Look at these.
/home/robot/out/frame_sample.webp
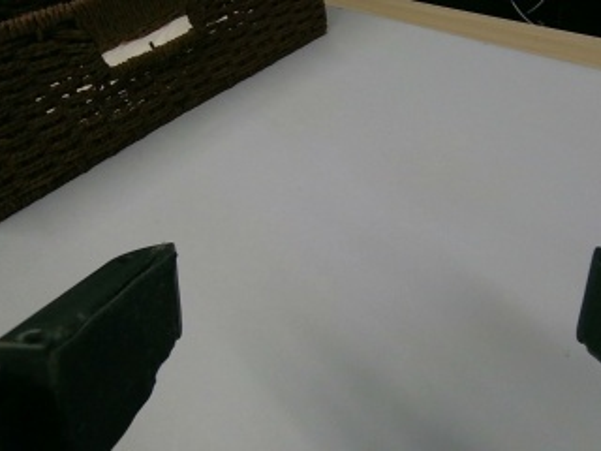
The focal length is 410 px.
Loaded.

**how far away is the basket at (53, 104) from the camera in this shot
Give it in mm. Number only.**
327

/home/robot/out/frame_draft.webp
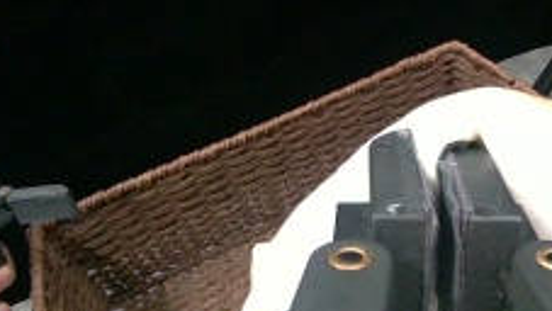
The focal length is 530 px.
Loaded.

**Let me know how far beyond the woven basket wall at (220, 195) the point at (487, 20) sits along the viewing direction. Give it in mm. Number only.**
830

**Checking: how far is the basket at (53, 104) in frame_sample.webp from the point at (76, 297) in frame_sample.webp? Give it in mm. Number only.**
316

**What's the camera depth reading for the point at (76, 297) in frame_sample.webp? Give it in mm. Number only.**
69

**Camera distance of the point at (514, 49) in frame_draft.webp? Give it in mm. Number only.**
1405

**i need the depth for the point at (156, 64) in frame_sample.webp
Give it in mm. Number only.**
358

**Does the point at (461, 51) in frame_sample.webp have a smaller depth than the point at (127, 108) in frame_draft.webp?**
Yep.

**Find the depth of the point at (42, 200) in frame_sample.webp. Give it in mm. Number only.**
350

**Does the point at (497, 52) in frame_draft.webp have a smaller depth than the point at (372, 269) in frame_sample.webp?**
Nope.

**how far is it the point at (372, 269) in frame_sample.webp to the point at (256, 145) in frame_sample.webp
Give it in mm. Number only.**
158

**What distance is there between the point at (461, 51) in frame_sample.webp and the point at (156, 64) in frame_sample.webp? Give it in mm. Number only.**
274

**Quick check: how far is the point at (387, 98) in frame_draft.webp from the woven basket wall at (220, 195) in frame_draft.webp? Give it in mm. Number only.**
172

